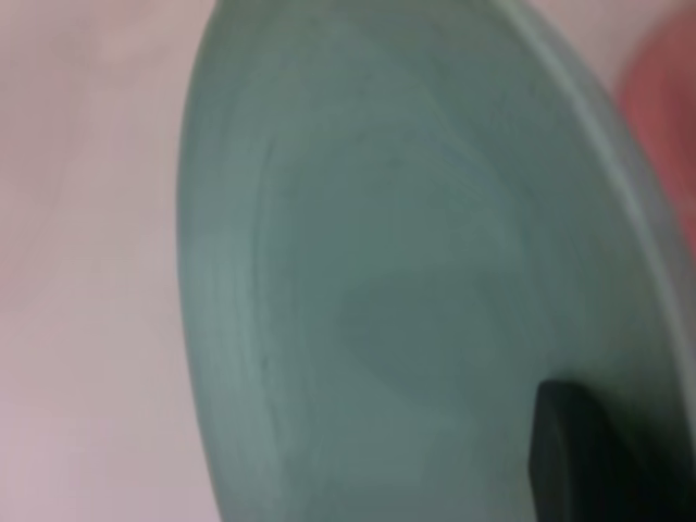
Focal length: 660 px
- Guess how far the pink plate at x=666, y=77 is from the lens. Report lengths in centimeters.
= 28.5
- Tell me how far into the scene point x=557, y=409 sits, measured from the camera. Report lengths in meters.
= 0.112
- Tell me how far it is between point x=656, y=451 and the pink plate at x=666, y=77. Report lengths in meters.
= 0.220
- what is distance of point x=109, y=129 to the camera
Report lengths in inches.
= 13.5
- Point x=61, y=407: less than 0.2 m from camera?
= no
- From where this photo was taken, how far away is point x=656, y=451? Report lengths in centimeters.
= 11.6
